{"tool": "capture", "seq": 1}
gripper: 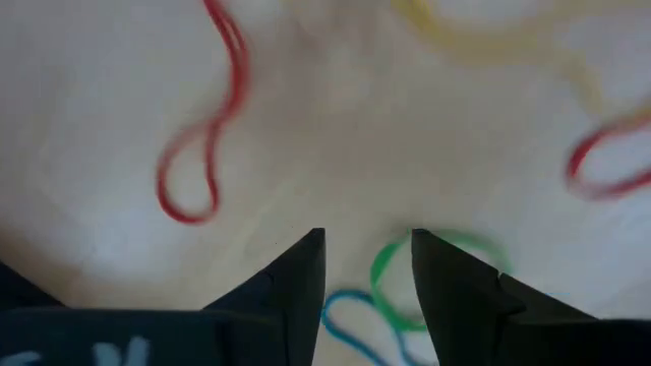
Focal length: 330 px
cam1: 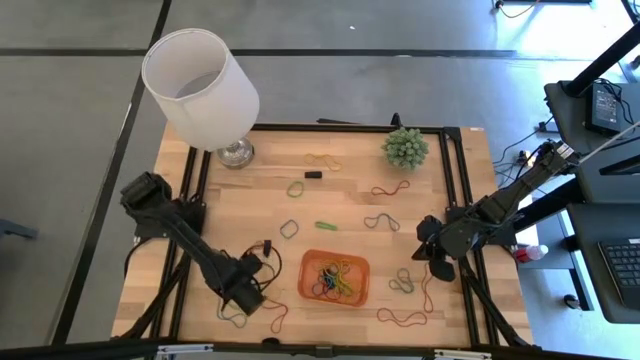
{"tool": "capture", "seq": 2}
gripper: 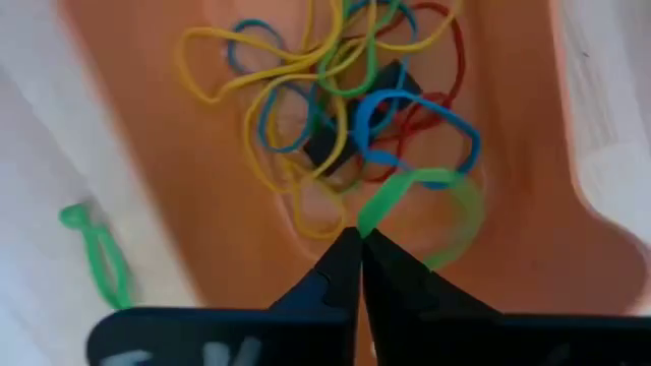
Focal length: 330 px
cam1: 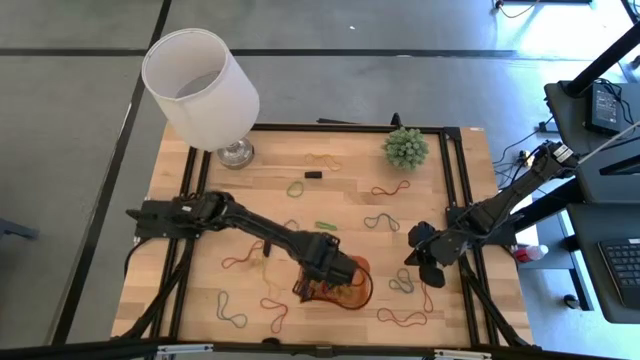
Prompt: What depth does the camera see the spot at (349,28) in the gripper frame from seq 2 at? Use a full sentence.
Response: Measured from the camera, the spot at (349,28) in the gripper frame from seq 2 is 5.8 inches away.

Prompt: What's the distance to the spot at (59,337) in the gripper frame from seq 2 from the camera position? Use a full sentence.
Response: The camera sees the spot at (59,337) in the gripper frame from seq 2 at a depth of 8.3 inches.

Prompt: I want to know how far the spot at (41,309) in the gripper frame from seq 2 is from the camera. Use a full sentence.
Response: Measured from the camera, the spot at (41,309) in the gripper frame from seq 2 is 8.1 inches away.

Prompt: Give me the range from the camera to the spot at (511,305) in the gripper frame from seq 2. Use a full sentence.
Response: Measured from the camera, the spot at (511,305) in the gripper frame from seq 2 is 5.2 inches away.

